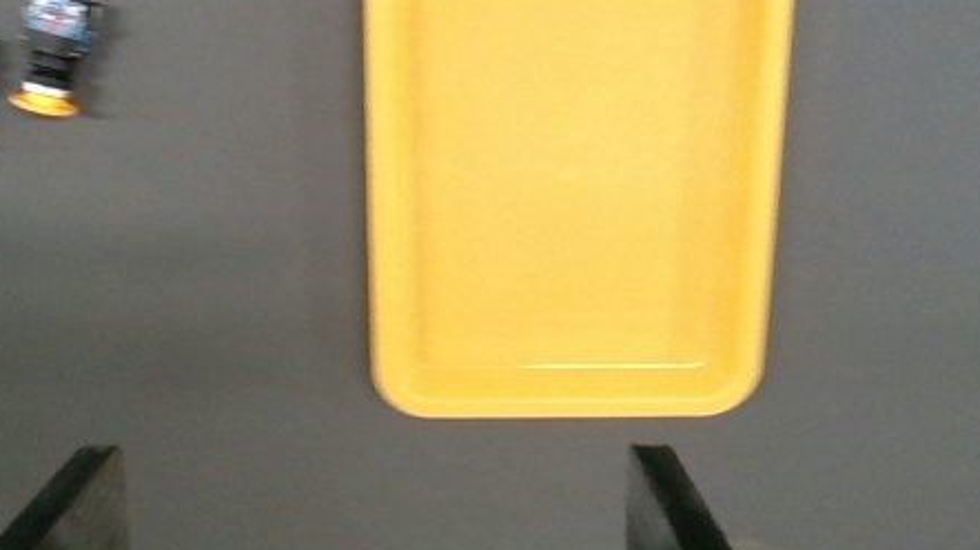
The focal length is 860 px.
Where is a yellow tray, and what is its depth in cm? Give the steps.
Pixel: (575, 80)
Edges: (369, 169), (779, 169)
Size in the image = 779 - 369 = 410 px
Physical size ~ 27.0 cm
Depth = focal length * physical size / size in the image = 860 * 27.0 / 410 = 56.6 cm
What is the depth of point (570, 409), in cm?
60.5
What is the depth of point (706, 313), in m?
0.61
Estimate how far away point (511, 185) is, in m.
0.59
